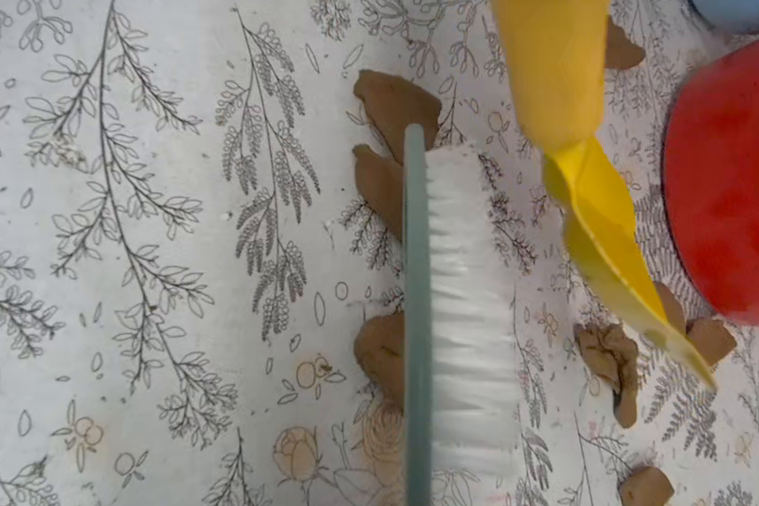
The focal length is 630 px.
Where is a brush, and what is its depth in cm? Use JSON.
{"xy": [458, 288], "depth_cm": 11.3}
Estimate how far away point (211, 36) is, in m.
0.224
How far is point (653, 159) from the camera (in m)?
0.367
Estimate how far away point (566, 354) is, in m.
0.313
